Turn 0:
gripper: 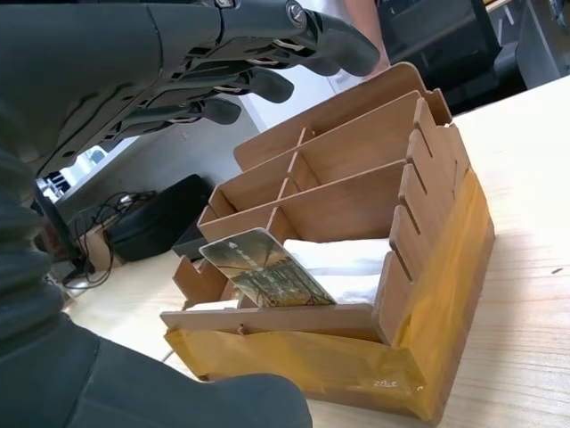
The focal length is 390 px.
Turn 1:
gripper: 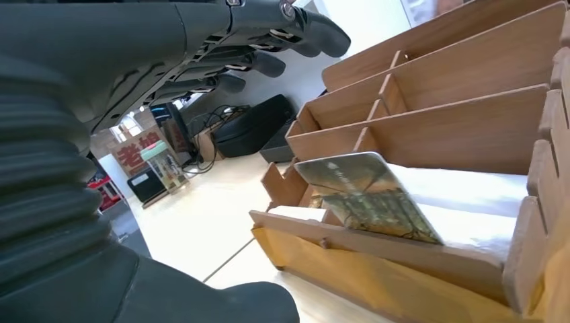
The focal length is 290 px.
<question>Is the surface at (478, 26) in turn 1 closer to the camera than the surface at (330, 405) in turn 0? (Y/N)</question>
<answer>Y.</answer>
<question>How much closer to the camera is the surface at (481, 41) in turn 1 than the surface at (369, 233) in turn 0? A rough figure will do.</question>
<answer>66 millimeters.</answer>
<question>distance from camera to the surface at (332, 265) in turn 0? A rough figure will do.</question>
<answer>Approximately 229 millimeters.</answer>
